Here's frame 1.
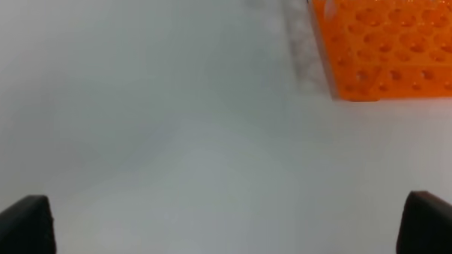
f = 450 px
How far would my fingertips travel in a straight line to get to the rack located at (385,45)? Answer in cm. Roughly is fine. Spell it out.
thirty-six centimetres
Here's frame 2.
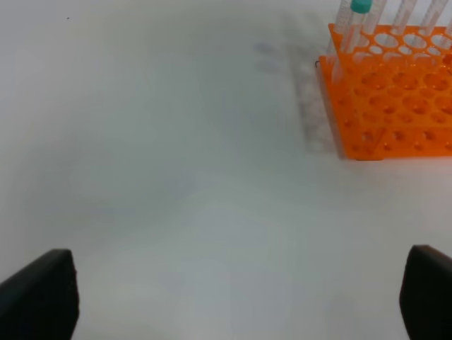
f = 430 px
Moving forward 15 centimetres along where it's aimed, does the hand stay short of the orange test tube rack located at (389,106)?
yep
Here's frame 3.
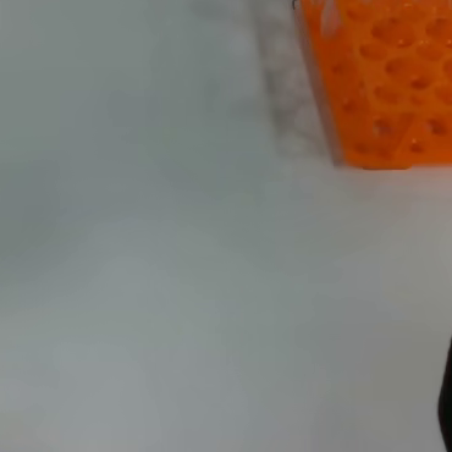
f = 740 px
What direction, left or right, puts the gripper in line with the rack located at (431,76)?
right
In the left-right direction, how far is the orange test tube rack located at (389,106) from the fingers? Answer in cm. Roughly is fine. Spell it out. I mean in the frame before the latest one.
right sixteen centimetres
